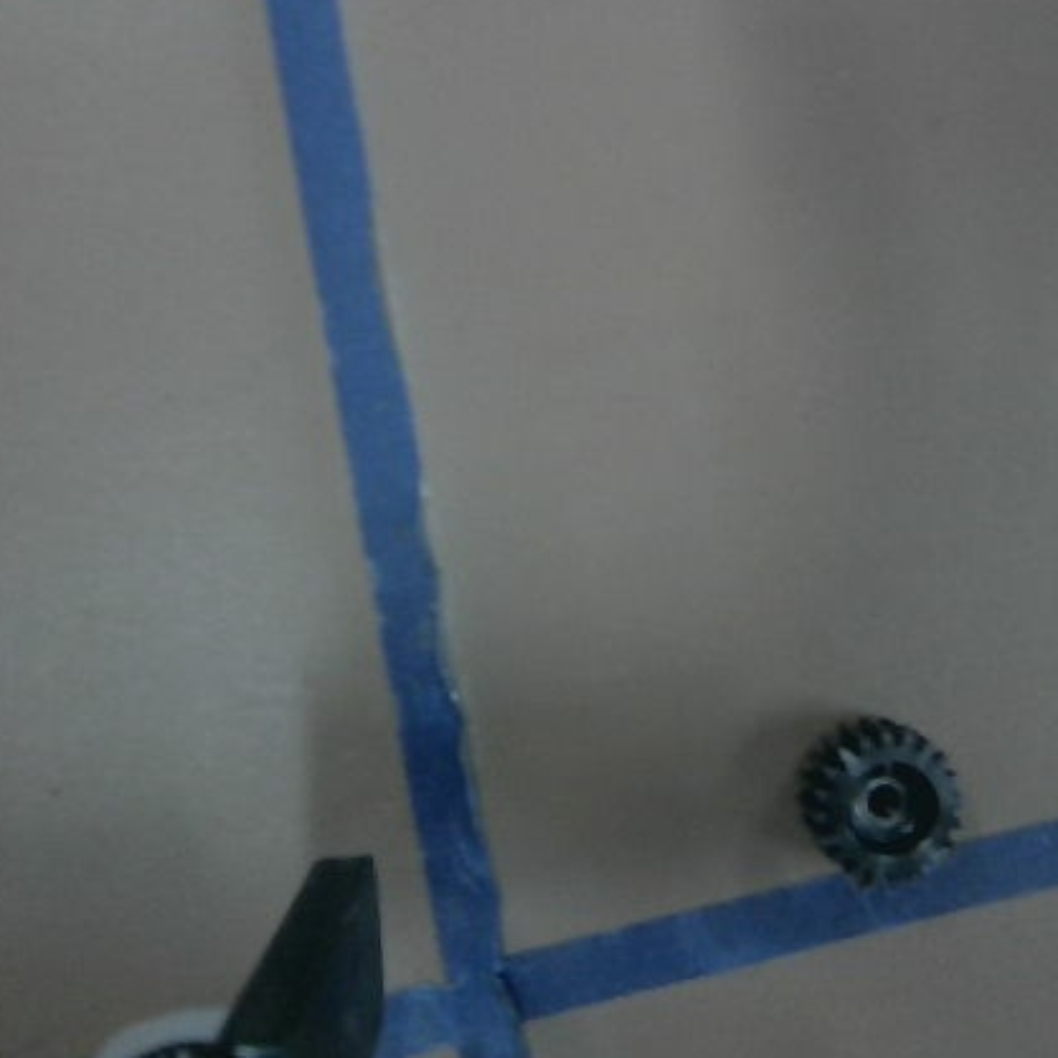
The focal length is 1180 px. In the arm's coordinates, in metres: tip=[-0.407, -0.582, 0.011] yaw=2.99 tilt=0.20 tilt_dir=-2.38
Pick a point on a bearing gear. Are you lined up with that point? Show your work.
Bearing gear: at (876, 782)
Going straight down, the gripper lands at: (714, 852)
Error right in the image ≈ 0.024 m
Error up in the image ≈ 0.011 m
Image right, in the arm's axes = (cos(yaw), sin(yaw)) = (cos(2.99), sin(2.99)) = (-0.989, 0.151)
Image up, in the arm's axes = (-sin(yaw), cos(yaw)) = (-0.151, -0.989)
Move = error right · image right + error up · image up = 0.024 · (-0.989, 0.151) + 0.011 · (-0.151, -0.989) = (-0.025, -0.007) m
Target = tip + move = (-0.407, -0.582) + (-0.025, -0.007) = (-0.432, -0.589) m
Distance to move = √((-0.025)² + (-0.007)²) = 0.026 m
Lined up (within 0.02 m)? 0.026 ≥ 0.02, so no
